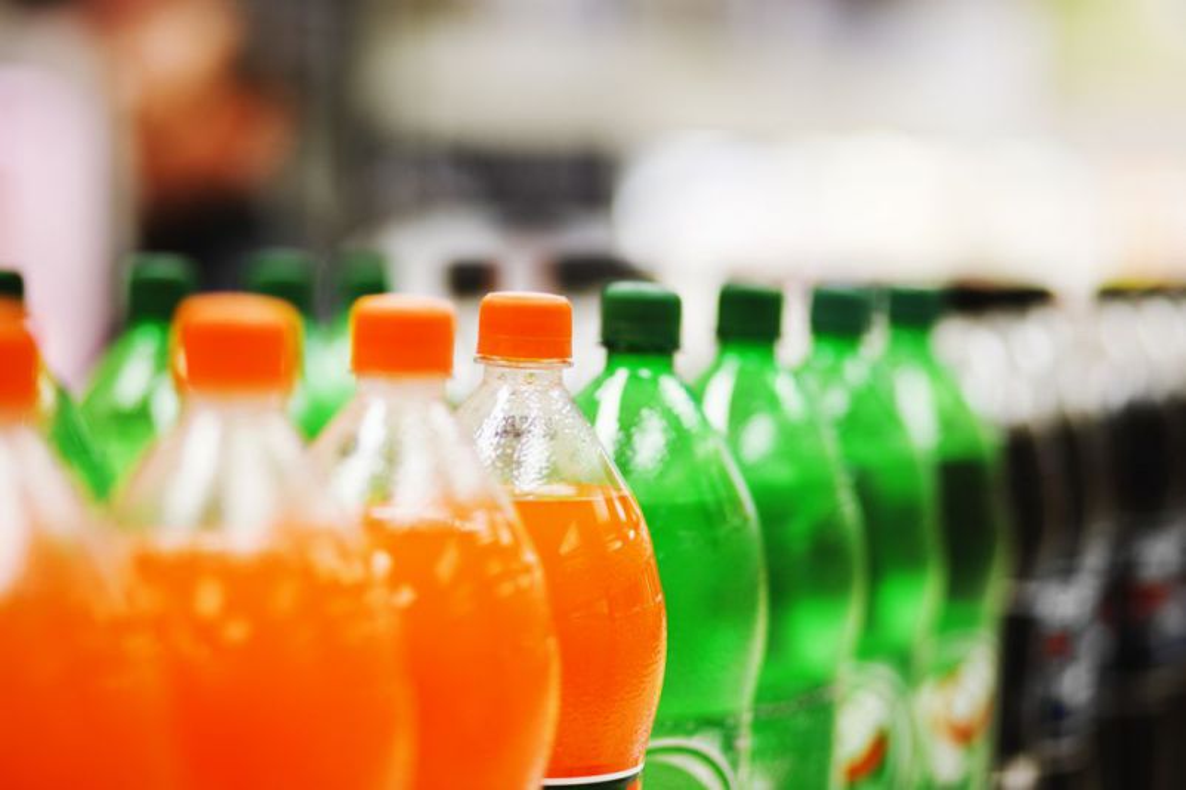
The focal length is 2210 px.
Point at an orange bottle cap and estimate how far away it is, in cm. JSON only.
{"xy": [237, 342], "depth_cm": 57.2}
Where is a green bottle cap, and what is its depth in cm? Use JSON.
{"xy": [639, 317], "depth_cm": 77.6}
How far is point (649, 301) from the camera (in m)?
0.775
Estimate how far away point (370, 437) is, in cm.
64.5
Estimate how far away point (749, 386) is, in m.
0.902
